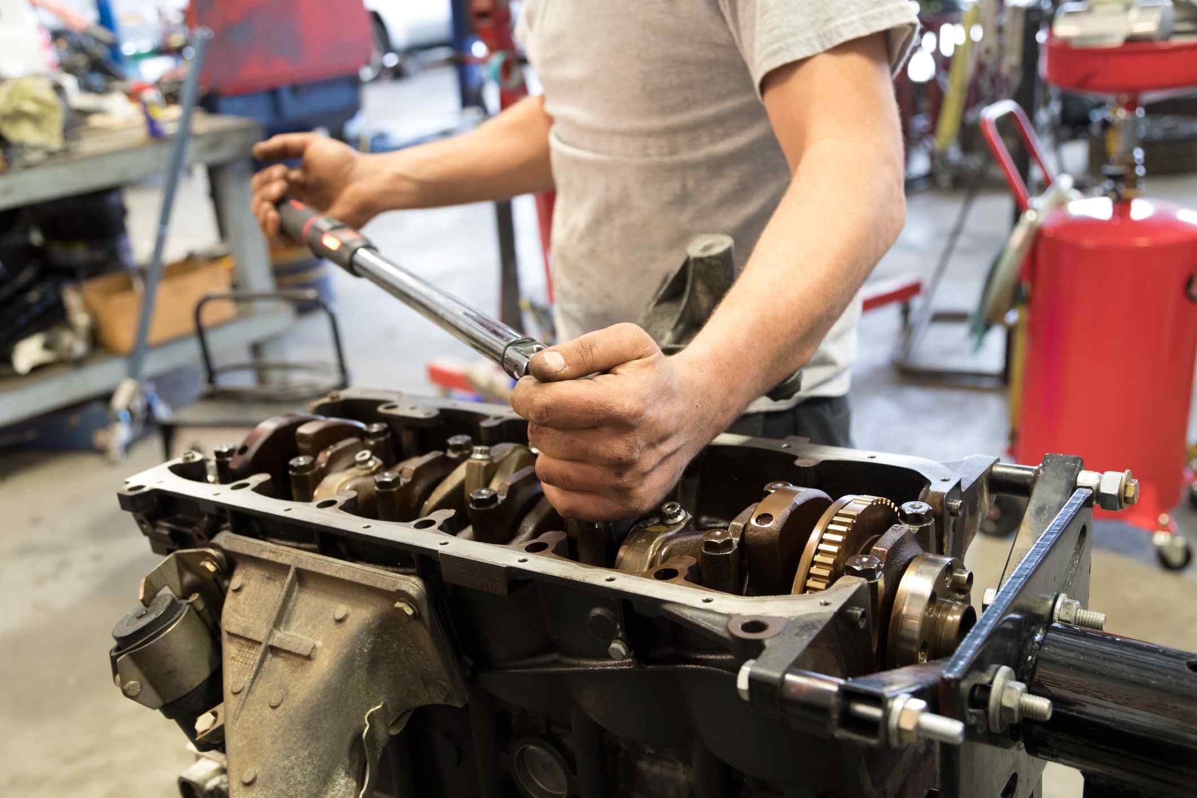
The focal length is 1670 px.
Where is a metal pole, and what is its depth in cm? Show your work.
Pixel: (168, 197)
Edges: (134, 380), (204, 27)
Span in the image = sqrt((204 - 134)^2 + (380 - 27)^2) = 360 px
Actual span ≈ 91.5 cm
Depth = focal length * actual span / span in the image = 1670 * 91.5 / 360 = 424.5 cm
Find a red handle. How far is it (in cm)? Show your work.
Pixel: (1005, 153)
Edges: (997, 102), (1026, 208)
Span in the image = sqrt((1026 - 997)^2 + (208 - 102)^2) = 110 px
Actual span ≈ 24.0 cm
Depth = focal length * actual span / span in the image = 1670 * 24.0 / 110 = 364.4 cm
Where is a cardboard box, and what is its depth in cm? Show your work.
Pixel: (168, 303)
Edges: (93, 316), (231, 285)
Span in the image = sqrt((231 - 93)^2 + (316 - 285)^2) = 141 px
Actual span ≈ 39.0 cm
Depth = focal length * actual span / span in the image = 1670 * 39.0 / 141 = 461.9 cm
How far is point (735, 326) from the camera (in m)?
1.934
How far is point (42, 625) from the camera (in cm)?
362.1
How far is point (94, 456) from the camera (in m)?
4.620
